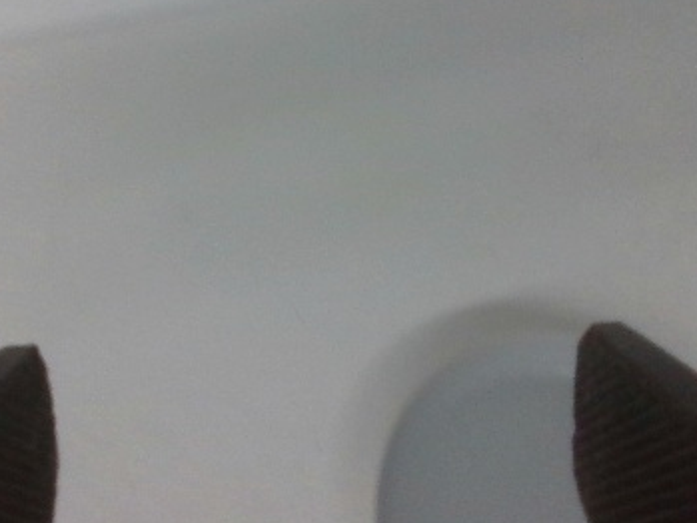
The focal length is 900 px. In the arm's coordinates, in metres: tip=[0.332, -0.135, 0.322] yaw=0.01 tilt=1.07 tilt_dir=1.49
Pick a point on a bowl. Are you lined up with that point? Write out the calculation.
Bowl: at (496, 442)
Spot straight below the gripper: below the image
Gap right in the image ≈ 0.132 m
Gap up in the image ≈ 0.124 m
Image right, in the arm's axes = (cos(yaw), sin(yaw)) = (cos(0.01), sin(0.01)) = (1.000, 0.010)
Image up, in the arm's axes = (-sin(yaw), cos(yaw)) = (-0.010, 1.000)
Move = gap right * image right + gap up * image up = 0.132 * (1.000, 0.010) + 0.124 * (-0.010, 1.000) = (0.131, 0.125) m
New position = tip + move = (0.332, -0.135) + (0.131, 0.125) = (0.463, -0.010) m
Distance to move = sqrt(0.131^2 + 0.125^2) = 0.181 m
Lined up (within 0.02 m)? 0.181 >= 0.02, so no
